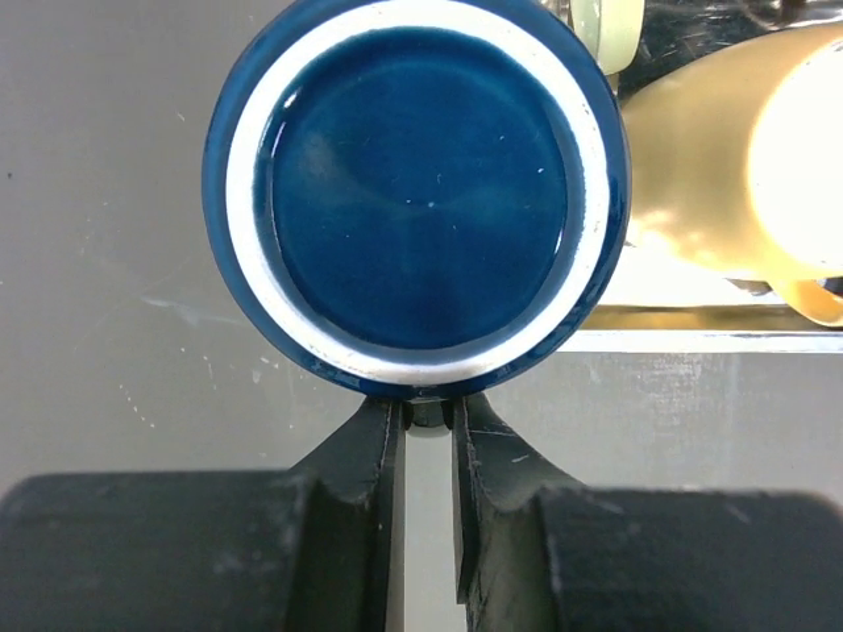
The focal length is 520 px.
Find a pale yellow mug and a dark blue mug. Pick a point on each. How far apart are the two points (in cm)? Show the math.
Pale yellow mug: pixel (735, 134), depth ≈ 13.0 cm
Dark blue mug: pixel (416, 170), depth ≈ 9.1 cm
Difference across the image ≈ 8.3 cm
Depth difference = 13.0 − 9.1 = 3.9 cm
Distance = √(difference across the image² + depth difference²) = √(8.3² + 3.9²) = 9.2 cm
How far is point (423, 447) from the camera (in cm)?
26.6
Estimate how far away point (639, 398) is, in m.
0.250
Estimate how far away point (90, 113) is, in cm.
23.6
